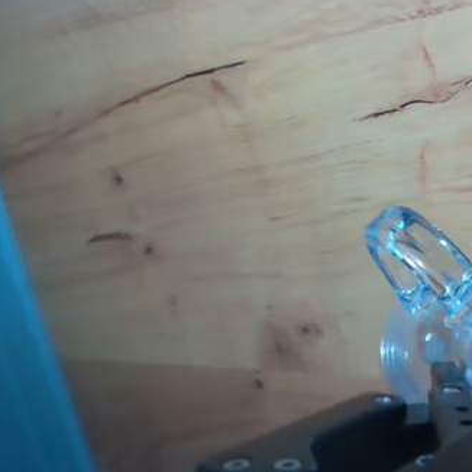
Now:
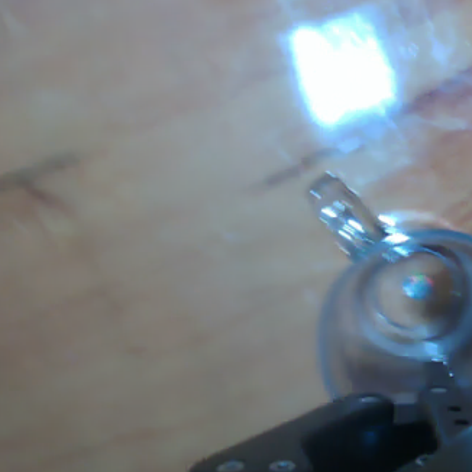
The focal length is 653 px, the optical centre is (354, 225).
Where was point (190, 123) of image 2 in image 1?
[312, 55]
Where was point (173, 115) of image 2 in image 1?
[300, 45]
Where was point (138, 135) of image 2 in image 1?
[272, 57]
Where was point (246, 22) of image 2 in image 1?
out of view
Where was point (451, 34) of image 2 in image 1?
out of view
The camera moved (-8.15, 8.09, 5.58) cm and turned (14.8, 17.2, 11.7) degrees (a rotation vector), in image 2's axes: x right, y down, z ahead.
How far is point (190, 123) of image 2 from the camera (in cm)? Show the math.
In image 1: (312, 55)
Lens distortion: small
With the camera's turn undone = (312, 55) rotated by (-14.8, -17.2, -11.7) degrees = (91, 255)
Shift in y = 255 - 123 = 132 px
Pixels from centre = 255 - 225 = 30 px
Depth = (focal length * move down - pixels from centre * move ahead) / shift = (653 * 8.09 - 30 * 5.58) / 132 = (5282.77 - 167.4) / 132 = 5115.37 / 132 = 38.8 cm
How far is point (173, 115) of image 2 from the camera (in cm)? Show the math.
In image 1: (300, 45)
Lens distortion: small
With the camera's turn undone = (300, 45) rotated by (-14.8, -17.2, -11.7) degrees = (77, 247)
Shift in y = 247 - 115 = 132 px
Pixels from centre = 247 - 225 = 22 px
Depth = (focal length * move down - pixels from centre * move ahead) / shift = (653 * 8.09 - 22 * 5.58) / 132 = (5282.77 - 122.76) / 132 = 5160.01 / 132 = 39.1 cm
